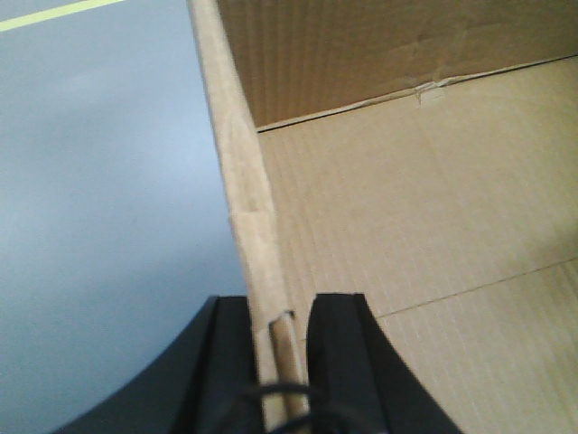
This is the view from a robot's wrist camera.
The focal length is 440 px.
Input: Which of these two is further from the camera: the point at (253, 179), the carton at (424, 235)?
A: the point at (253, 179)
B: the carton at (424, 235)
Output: B
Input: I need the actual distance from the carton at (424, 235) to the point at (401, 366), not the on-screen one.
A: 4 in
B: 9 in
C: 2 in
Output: B
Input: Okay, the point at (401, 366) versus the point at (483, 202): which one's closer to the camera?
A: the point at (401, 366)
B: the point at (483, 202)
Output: A
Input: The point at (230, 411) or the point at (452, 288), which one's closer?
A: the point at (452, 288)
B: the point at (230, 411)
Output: B
